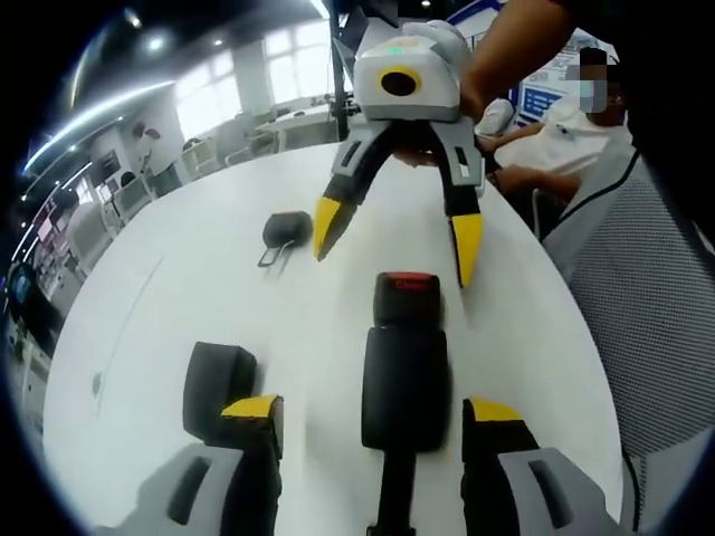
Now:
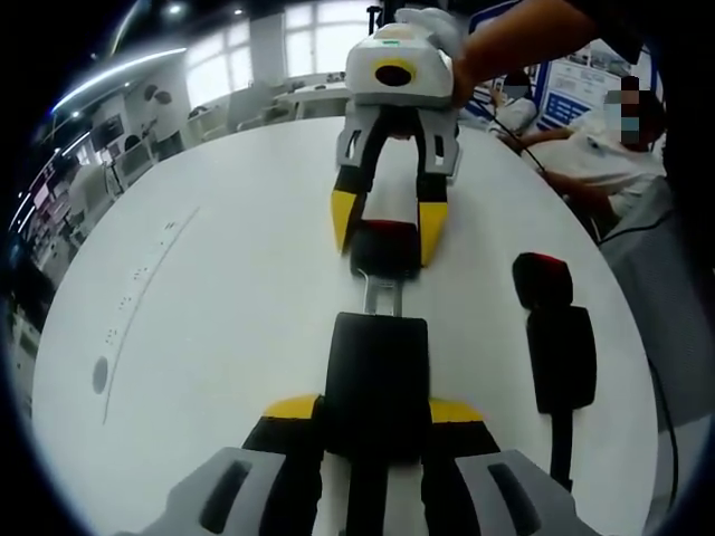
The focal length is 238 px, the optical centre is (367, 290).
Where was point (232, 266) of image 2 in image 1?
[176, 298]
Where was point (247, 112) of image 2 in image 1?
[234, 143]
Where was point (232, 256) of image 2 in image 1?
[178, 290]
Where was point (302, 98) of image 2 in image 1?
[282, 127]
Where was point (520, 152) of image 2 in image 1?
[493, 154]
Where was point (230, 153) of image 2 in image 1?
[199, 195]
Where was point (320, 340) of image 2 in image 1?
hidden
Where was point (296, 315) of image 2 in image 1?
[202, 332]
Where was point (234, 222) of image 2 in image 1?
[184, 263]
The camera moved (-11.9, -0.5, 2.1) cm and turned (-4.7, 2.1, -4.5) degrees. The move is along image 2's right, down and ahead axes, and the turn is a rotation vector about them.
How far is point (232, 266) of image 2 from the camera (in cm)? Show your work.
Same point in image 1: (176, 298)
Lens distortion: too large to triangulate
Depth by eye: about 19.3 cm
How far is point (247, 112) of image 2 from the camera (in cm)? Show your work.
Same point in image 1: (234, 143)
Lens distortion: too large to triangulate
Depth by eye: about 165.0 cm
